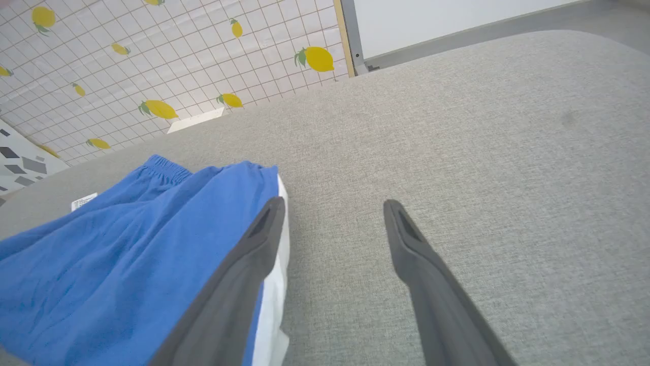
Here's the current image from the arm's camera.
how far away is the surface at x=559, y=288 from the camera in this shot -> 136 millimeters
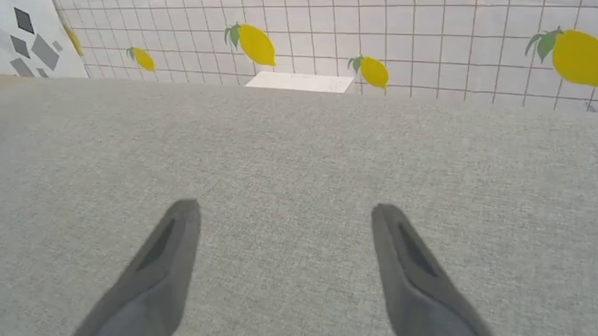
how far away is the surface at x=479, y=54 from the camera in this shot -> 755 millimeters
